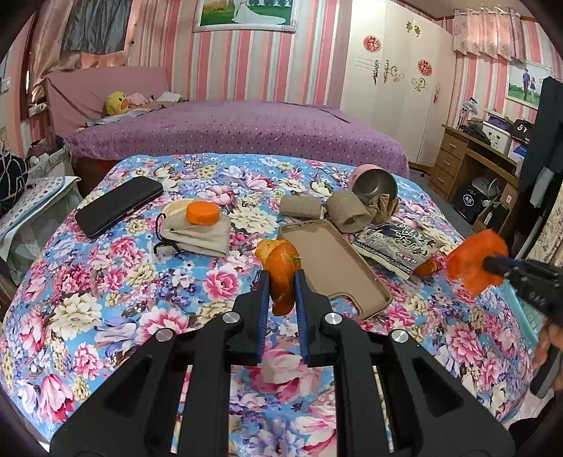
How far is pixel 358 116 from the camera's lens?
83.44 inches

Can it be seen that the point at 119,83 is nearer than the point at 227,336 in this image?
No

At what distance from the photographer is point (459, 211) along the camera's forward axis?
5.211 ft

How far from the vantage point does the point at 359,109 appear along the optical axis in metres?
2.08

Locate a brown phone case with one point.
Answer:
[334, 267]

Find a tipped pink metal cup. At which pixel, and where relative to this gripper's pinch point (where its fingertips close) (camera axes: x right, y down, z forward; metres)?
[375, 183], offset (0.153, -0.101, 0.196)

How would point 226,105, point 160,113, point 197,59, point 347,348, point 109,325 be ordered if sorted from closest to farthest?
1. point 347,348
2. point 109,325
3. point 160,113
4. point 226,105
5. point 197,59

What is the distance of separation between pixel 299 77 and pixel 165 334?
3.03 meters

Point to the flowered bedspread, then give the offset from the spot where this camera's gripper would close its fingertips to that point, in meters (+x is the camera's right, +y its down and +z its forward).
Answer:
[106, 299], offset (-0.174, 0.040, 0.024)

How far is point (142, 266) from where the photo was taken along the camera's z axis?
0.20 metres

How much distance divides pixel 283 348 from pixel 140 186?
325 mm

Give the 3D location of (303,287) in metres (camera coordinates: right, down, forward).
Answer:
(0.011, 0.030, 0.099)

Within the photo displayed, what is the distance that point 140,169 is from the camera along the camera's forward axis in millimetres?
371

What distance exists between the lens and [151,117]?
113.2 cm

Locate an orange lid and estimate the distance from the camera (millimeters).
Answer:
[202, 214], 229 millimeters

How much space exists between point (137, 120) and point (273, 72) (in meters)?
1.99

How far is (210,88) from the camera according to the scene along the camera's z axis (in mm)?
2384

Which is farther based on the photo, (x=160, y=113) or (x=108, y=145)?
(x=160, y=113)

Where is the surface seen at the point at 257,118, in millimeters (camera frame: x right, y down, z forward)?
(-125, -562, 1064)

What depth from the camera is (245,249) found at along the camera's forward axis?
24.3 centimetres

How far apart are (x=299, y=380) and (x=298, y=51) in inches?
121.65

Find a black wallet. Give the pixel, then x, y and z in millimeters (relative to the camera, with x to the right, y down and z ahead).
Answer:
(120,206), at (-240, -26, 259)

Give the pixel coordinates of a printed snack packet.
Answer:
[398, 246]
